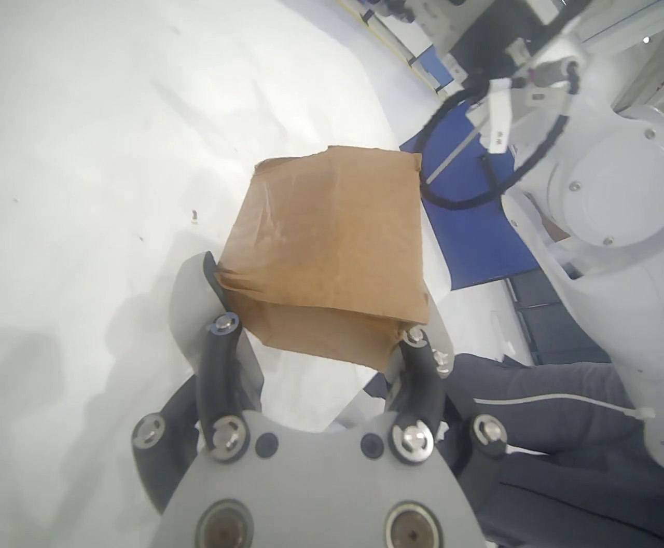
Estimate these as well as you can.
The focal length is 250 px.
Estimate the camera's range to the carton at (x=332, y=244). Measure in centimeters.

9.7

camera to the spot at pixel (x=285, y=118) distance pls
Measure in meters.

0.312

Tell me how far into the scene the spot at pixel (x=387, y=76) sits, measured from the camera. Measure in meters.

3.002

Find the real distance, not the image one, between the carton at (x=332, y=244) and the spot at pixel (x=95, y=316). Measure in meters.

0.144

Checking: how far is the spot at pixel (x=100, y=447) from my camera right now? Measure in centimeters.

12.1

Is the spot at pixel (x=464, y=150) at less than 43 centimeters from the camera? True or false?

false

